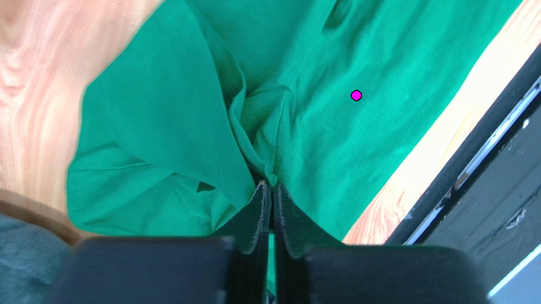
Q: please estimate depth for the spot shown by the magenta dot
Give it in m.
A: 0.221
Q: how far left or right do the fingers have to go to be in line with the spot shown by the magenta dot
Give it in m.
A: right 0.066
